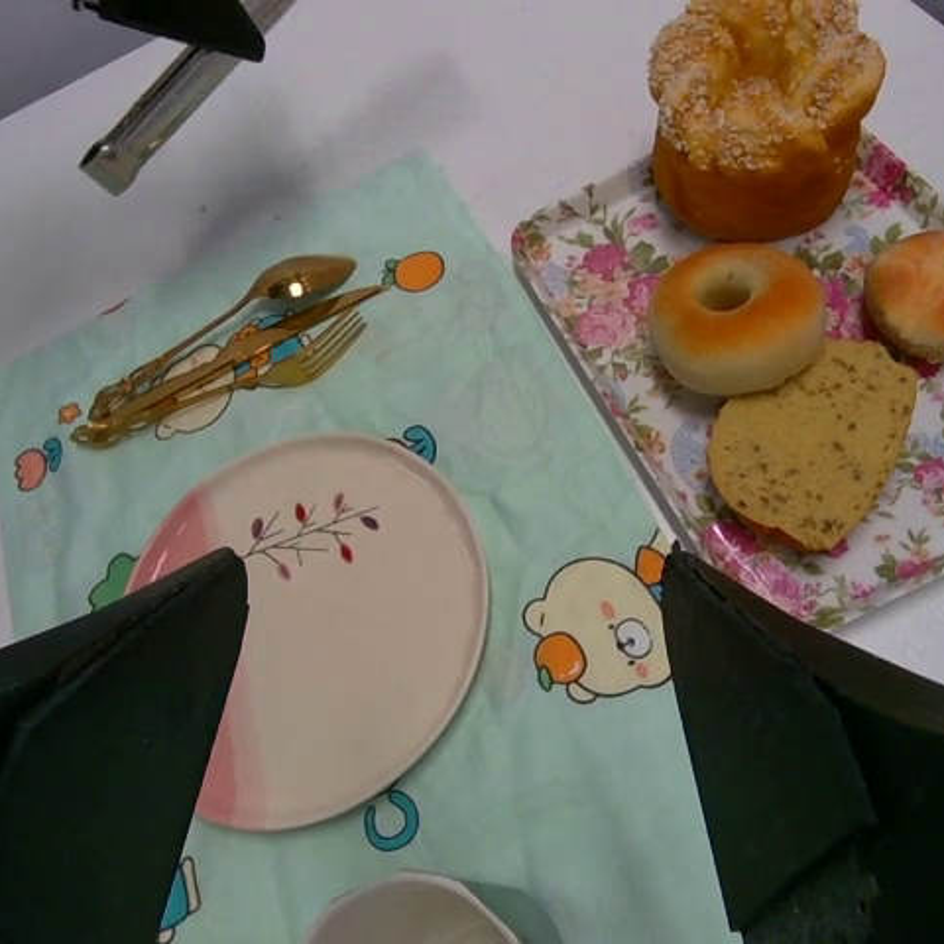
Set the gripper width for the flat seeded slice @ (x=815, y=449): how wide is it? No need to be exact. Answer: 7 cm
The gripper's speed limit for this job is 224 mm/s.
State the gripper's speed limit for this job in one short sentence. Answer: The gripper's speed limit is 224 mm/s.
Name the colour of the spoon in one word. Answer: Gold
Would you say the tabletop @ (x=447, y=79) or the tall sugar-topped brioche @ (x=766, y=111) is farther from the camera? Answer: The tabletop
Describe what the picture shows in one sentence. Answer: A gripper's dark fingers reach over a table set with a round plate, a spoon, knife and fork on a cartoon-printed cloth, beside a floral tray of bread.
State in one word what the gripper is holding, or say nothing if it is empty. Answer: Nothing
